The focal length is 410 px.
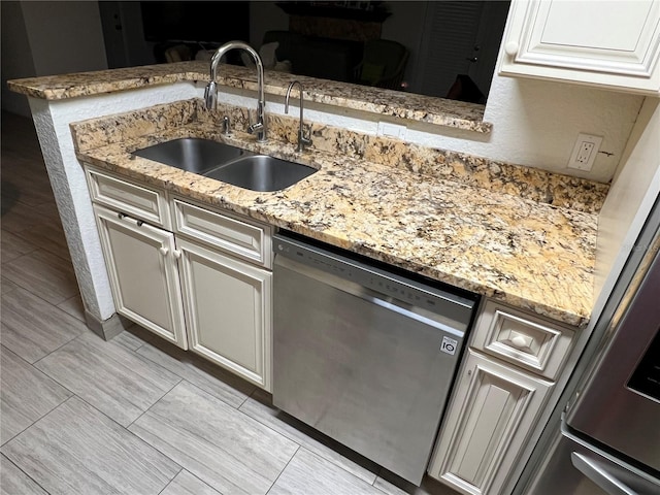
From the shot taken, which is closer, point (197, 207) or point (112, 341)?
point (197, 207)

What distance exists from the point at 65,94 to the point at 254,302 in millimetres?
957

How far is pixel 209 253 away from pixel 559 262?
42.0 inches

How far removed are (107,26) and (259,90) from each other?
4526 mm

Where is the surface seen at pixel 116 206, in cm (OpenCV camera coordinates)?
(-83, -16, 159)

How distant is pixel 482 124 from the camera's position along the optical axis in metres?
1.36

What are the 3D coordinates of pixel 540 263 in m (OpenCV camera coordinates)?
(0.53, 0.04, 1.04)

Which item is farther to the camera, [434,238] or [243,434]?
[243,434]

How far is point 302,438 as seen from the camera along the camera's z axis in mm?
1584

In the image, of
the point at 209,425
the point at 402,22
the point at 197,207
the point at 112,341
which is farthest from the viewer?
the point at 402,22

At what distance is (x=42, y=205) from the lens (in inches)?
122

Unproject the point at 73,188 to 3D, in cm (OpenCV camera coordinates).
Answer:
(-98, -23, 158)

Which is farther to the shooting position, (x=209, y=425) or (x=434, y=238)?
(x=209, y=425)

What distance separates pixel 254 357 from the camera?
60.5 inches

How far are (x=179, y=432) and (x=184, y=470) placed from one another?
0.52 feet

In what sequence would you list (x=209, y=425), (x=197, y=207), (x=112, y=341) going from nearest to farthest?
1. (x=197, y=207)
2. (x=209, y=425)
3. (x=112, y=341)

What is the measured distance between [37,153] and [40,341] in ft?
9.60

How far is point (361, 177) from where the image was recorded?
4.83 ft

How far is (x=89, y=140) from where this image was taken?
5.07ft

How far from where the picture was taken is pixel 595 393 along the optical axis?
2.81 feet

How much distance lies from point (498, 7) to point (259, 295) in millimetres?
3965

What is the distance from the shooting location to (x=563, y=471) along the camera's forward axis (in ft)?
3.19

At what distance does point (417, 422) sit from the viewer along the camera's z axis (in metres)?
1.20
